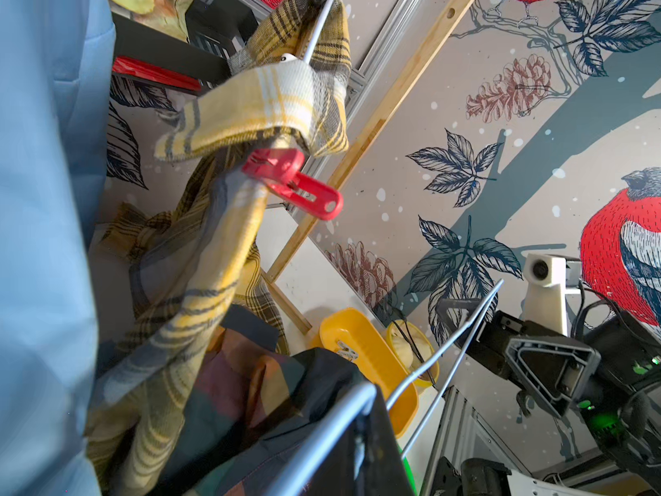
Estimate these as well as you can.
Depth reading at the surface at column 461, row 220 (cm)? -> 68.6 centimeters
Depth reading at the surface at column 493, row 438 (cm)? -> 72.1 centimeters
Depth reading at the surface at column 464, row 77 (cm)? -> 62.0 centimeters
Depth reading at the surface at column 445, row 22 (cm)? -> 33.8 centimeters
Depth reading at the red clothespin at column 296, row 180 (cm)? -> 11.6 centimeters
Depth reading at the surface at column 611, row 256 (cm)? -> 53.6 centimeters
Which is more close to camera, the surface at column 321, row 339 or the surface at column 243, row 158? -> the surface at column 243, row 158
